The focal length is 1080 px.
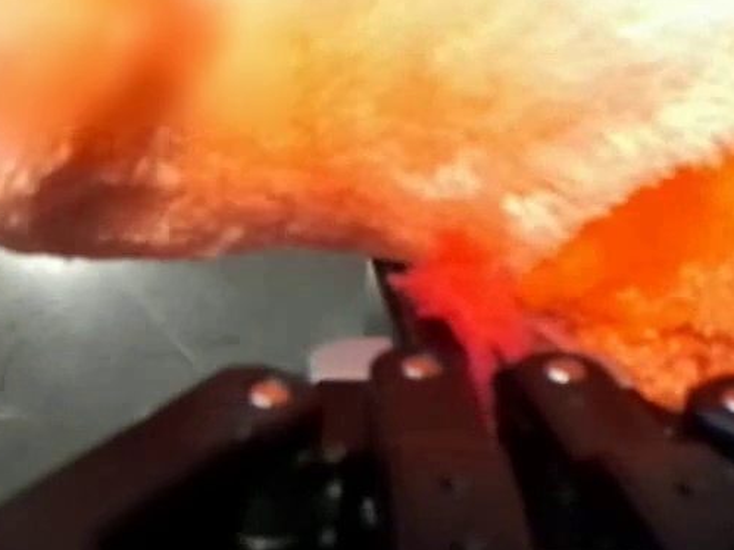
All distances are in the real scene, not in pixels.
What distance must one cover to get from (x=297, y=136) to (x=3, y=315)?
50.1cm

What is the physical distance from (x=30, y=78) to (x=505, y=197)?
6.3 cm

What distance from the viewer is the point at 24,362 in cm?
59.9

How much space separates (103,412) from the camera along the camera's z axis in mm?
603

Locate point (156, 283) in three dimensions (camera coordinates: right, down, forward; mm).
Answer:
(-121, 5, 613)

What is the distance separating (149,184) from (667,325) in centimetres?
7.1

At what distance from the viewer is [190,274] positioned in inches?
24.23

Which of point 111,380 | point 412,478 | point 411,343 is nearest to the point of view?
point 412,478

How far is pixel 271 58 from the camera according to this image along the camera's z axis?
14.2 centimetres

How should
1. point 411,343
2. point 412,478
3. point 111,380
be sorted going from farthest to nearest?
point 111,380 > point 411,343 > point 412,478

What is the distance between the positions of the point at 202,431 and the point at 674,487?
0.150 feet

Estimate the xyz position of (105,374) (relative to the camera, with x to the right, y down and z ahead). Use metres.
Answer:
(-0.149, 0.057, 0.605)

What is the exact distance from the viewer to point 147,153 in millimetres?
140

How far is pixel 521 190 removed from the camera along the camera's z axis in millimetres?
142

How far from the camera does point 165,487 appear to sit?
0.338 feet

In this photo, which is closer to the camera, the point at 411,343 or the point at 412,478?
the point at 412,478

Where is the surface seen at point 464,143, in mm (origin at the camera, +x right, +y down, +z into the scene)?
(12, -17, 141)

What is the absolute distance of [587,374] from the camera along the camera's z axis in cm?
13.1

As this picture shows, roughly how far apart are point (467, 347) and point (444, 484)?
44 millimetres

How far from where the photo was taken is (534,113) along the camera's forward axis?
0.459 feet

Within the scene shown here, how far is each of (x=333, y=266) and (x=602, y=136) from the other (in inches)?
19.24

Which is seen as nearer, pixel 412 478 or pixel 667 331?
pixel 412 478
